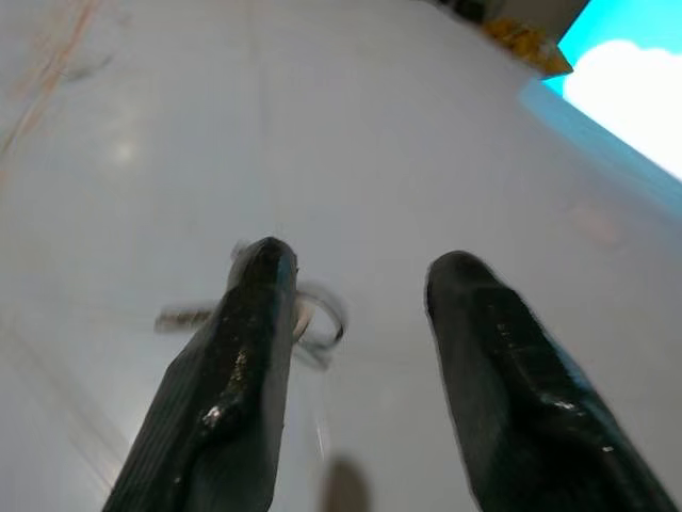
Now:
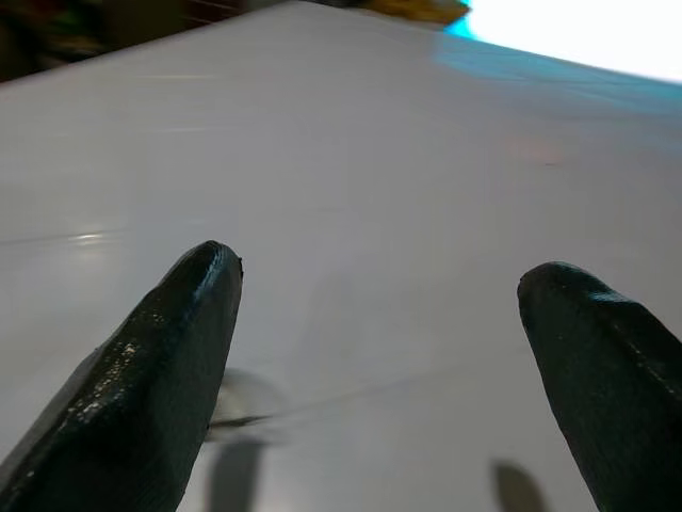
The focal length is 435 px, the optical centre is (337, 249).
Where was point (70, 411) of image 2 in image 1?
on the gripper
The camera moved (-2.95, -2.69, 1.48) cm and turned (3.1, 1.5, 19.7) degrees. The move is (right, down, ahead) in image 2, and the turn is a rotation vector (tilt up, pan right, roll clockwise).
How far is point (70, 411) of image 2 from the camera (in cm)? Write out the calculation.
In image 1: it moves with the camera, so can't triangulate
Estimated depth ≈ 5.6 cm
